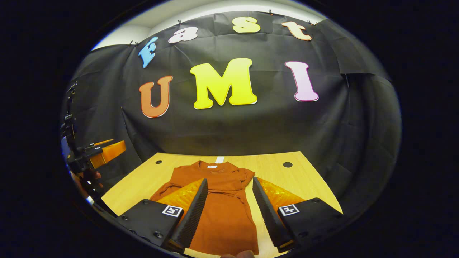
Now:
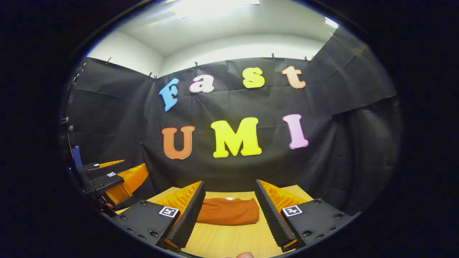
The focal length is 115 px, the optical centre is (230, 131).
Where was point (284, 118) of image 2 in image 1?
[286, 63]
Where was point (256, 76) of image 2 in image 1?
[249, 23]
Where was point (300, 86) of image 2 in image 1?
[305, 38]
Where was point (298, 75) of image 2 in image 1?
[302, 30]
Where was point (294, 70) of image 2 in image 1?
[297, 25]
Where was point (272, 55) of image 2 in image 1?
[269, 11]
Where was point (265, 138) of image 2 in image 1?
[262, 83]
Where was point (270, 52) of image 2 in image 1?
[267, 9]
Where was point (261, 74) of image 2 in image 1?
[255, 22]
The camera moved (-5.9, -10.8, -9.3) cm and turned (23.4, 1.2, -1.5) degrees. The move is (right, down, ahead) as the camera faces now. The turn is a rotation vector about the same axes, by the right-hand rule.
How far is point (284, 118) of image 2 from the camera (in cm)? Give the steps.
In image 1: (286, 63)
Lens distortion: too large to triangulate
Depth ≈ 78.0 cm
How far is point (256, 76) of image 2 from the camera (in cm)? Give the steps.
In image 1: (249, 23)
Lens distortion: too large to triangulate
Depth ≈ 88.5 cm
